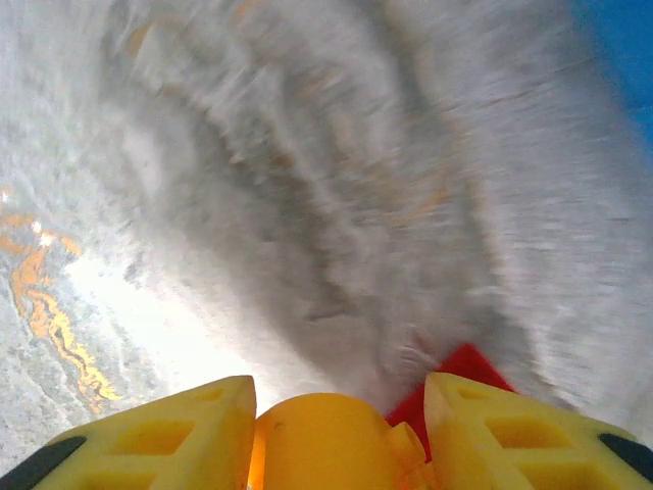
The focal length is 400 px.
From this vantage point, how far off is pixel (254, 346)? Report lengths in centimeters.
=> Approximately 13.1 centimeters.
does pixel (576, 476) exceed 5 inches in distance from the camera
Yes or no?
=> no
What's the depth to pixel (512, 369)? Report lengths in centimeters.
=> The camera is 15.8 centimeters from pixel (512, 369).
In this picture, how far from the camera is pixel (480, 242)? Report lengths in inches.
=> Around 5.4 inches.
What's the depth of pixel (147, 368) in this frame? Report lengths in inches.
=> Close to 4.9 inches.
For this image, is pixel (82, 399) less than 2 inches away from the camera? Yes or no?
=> no
